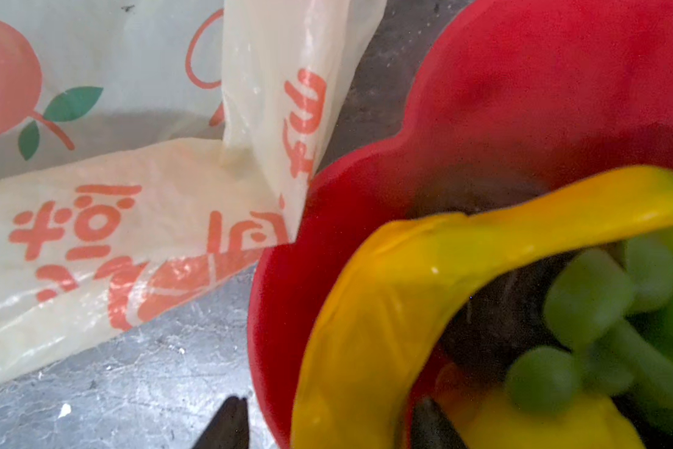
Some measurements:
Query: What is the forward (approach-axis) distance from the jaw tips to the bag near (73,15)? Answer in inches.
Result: 5.0 inches.
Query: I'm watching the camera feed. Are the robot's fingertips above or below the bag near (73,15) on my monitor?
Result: Below.
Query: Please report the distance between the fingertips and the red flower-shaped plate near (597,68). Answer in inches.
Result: 4.9 inches.
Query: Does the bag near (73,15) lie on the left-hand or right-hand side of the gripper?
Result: Left.
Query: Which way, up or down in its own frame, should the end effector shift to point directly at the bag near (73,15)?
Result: Up.
